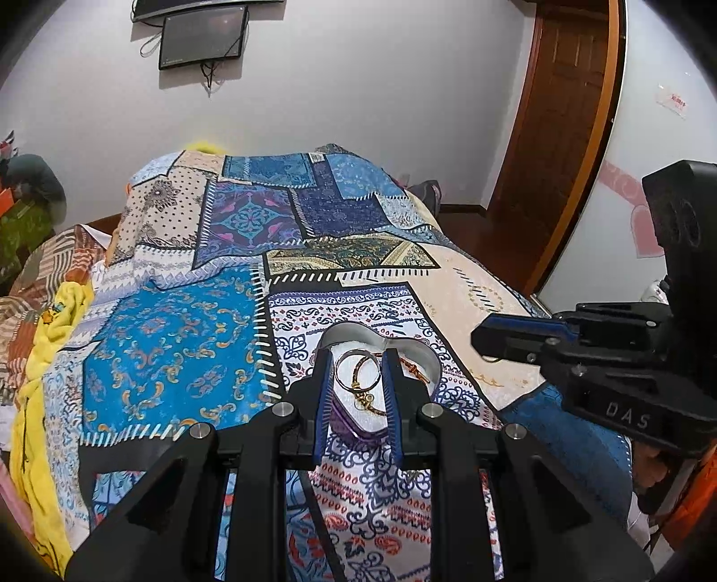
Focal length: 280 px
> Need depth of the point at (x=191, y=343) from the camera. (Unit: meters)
~0.225 m
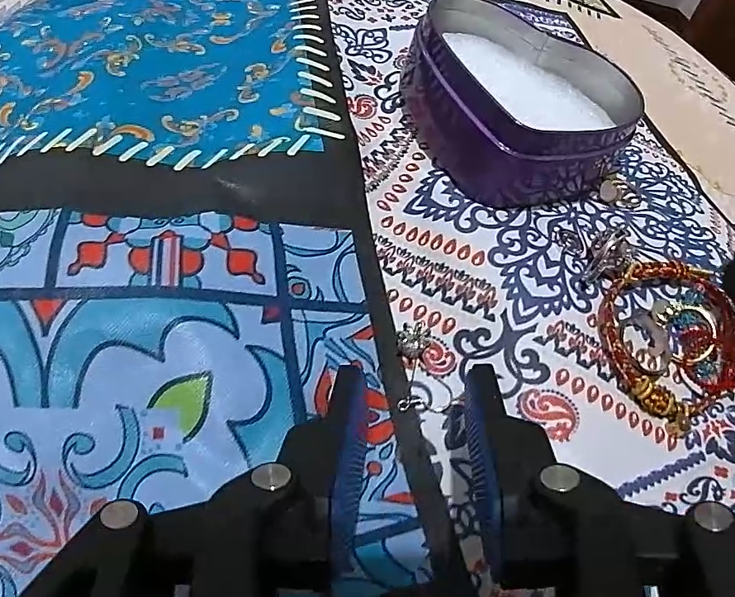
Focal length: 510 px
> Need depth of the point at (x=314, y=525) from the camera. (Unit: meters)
~0.075 m
